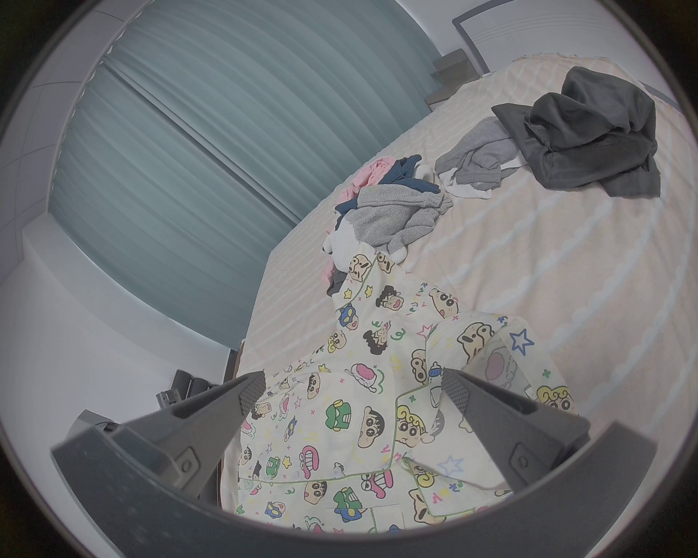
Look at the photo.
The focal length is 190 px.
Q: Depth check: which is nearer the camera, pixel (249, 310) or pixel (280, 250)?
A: pixel (280, 250)
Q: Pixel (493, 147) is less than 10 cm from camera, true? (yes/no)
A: No.
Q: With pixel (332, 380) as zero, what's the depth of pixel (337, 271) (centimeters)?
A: 11
